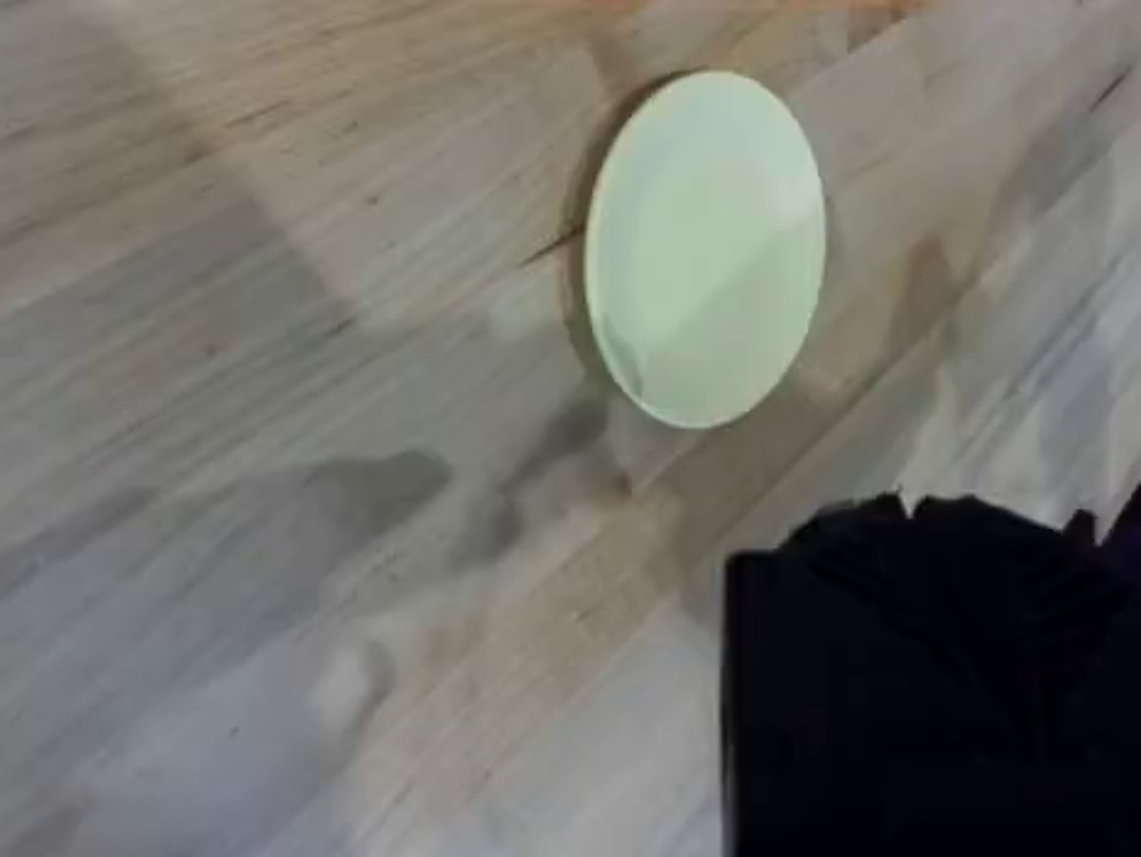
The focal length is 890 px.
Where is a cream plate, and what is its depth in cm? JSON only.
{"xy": [706, 246], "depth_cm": 29.8}
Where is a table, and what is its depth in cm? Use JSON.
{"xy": [224, 493], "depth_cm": 20.4}
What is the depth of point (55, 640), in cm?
18.6
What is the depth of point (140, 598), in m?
0.196
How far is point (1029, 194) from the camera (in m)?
0.471
